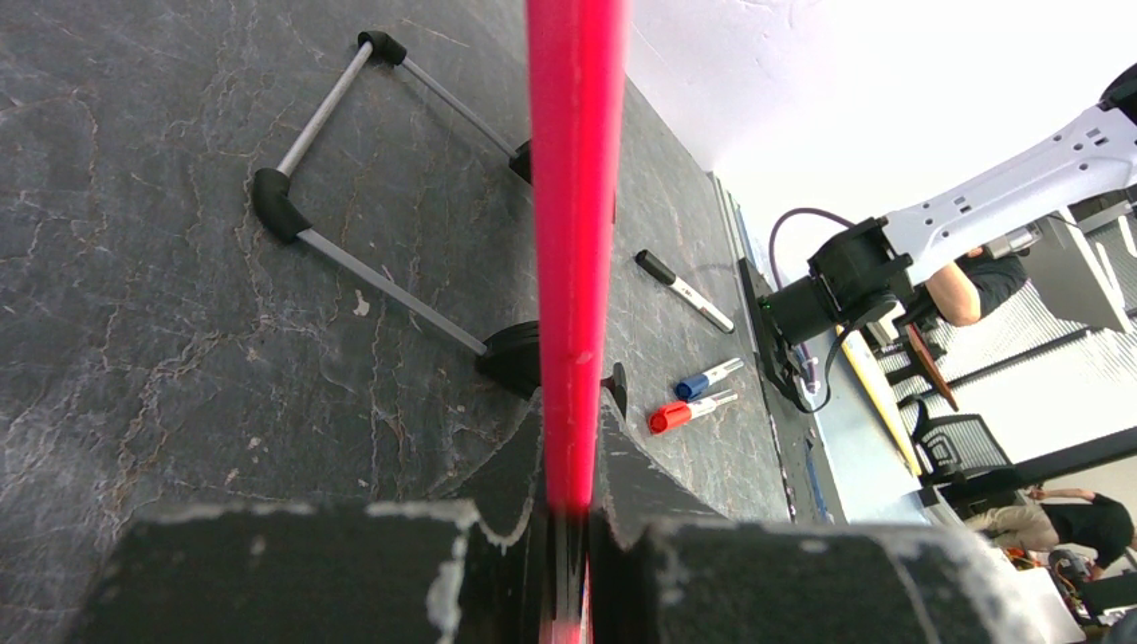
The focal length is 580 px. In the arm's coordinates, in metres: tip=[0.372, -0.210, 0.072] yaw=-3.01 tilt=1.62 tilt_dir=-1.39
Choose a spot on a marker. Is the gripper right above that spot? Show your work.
Marker: at (649, 262)
Where the gripper would land: (412, 490)
Gap right in the picture ≈ 0.158 m
Gap up in the picture ≈ 0.248 m
Picture right, in the arm's axes = (cos(yaw), sin(yaw)) = (cos(-3.01), sin(-3.01)) = (-0.991, -0.131)
Picture up, in the arm's axes = (-sin(yaw), cos(yaw)) = (0.131, -0.991)
Move = gap right × picture right + gap up × picture up = 0.158 × (-0.991, -0.131) + 0.248 × (0.131, -0.991) = (-0.124, -0.266) m
Target = tip + move = (0.372, -0.210) + (-0.124, -0.266) = (0.248, -0.476) m
Length of the move = √((-0.124)² + (-0.266)²) = 0.293 m
Lined up (within 0.02 m)? 0.293 ≥ 0.02, so no
